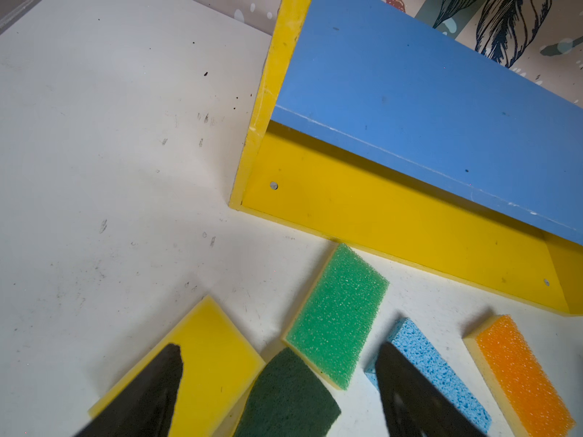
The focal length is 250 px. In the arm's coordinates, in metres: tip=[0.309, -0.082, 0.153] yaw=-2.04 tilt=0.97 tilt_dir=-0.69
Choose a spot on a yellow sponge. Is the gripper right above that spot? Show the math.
Yellow sponge: at (224, 365)
Where the gripper would land: (230, 352)
Gap right in the picture ≈ -0.004 m
Gap up in the picture ≈ -0.008 m
Picture right, in the arm's axes = (cos(yaw), sin(yaw)) = (cos(-2.04), sin(-2.04)) = (-0.452, -0.892)
Picture up, in the arm's axes = (-sin(yaw), cos(yaw)) = (0.892, -0.452)
Move = gap right × picture right + gap up × picture up = -0.004 × (-0.452, -0.892) + (-0.008) × (0.892, -0.452) = (-0.005, 0.007) m
Target = tip + move = (0.309, -0.082) + (-0.005, 0.007) = (0.304, -0.075) m
Distance to move = √((-0.005)² + 0.007²) = 0.009 m
Lined up (within 0.02 m)? 0.009 < 0.02, so yes
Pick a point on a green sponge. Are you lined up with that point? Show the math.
Green sponge: at (292, 405)
Where the gripper would land: (230, 352)
Gap right in the picture ≈ 0.052 m
Gap up in the picture ≈ -0.035 m
Picture right, in the arm's axes = (cos(yaw), sin(yaw)) = (cos(-2.04), sin(-2.04)) = (-0.452, -0.892)
Picture up, in the arm's axes = (-sin(yaw), cos(yaw)) = (0.892, -0.452)
Move = gap right × picture right + gap up × picture up = 0.052 × (-0.452, -0.892) + (-0.035) × (0.892, -0.452) = (-0.055, -0.031) m
Target = tip + move = (0.309, -0.082) + (-0.055, -0.031) = (0.254, -0.113) m
Distance to move = √((-0.055)² + (-0.031)²) = 0.063 m
Lined up (within 0.02 m)? 0.063 ≥ 0.02, so no
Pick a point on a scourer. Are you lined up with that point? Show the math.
Scourer: at (537, 414)
Where the gripper would land: (230, 352)
Gap right in the picture ≈ 0.332 m
Gap up in the picture ≈ -0.060 m
Picture right, in the arm's axes = (cos(yaw), sin(yaw)) = (cos(-2.04), sin(-2.04)) = (-0.452, -0.892)
Picture up, in the arm's axes = (-sin(yaw), cos(yaw)) = (0.892, -0.452)
Move = gap right × picture right + gap up × picture up = 0.332 × (-0.452, -0.892) + (-0.060) × (0.892, -0.452) = (-0.204, -0.269) m
Target = tip + move = (0.309, -0.082) + (-0.204, -0.269) = (0.105, -0.351) m
Distance to move = √((-0.204)² + (-0.269)²) = 0.338 m
Lined up (within 0.02 m)? 0.338 ≥ 0.02, so no
